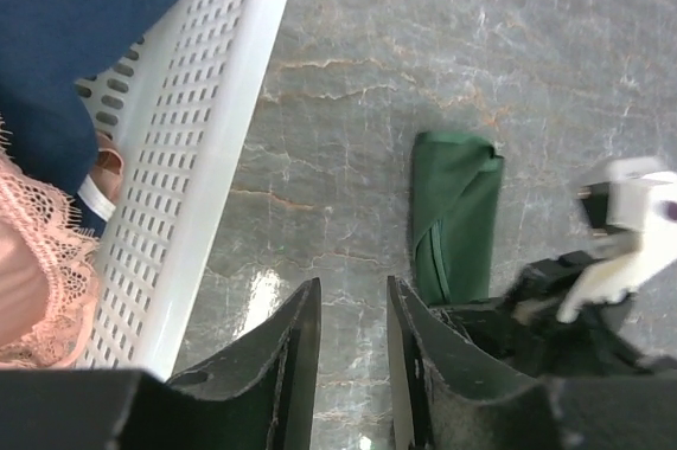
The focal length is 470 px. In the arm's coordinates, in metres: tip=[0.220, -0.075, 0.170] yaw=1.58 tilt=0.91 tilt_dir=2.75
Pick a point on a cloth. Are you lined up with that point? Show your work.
Cloth: pixel (458, 168)
Going straight down, the gripper lands at: (239, 247)
Gap right in the picture ≈ 0.154 m
Gap up in the picture ≈ 0.053 m
Picture right, in the arm's axes = (cos(yaw), sin(yaw)) = (cos(1.58), sin(1.58)) = (-0.009, 1.000)
Picture up, in the arm's axes = (-sin(yaw), cos(yaw)) = (-1.000, -0.009)
Move = gap right * picture right + gap up * picture up = 0.154 * (-0.009, 1.000) + 0.053 * (-1.000, -0.009) = (-0.054, 0.154) m
Goal = tip + move = (0.220, -0.075) + (-0.054, 0.154) = (0.166, 0.079) m
Length of the move = sqrt((-0.054)^2 + 0.154^2) = 0.163 m
Lined up (within 0.02 m)? 0.163 >= 0.02, so no
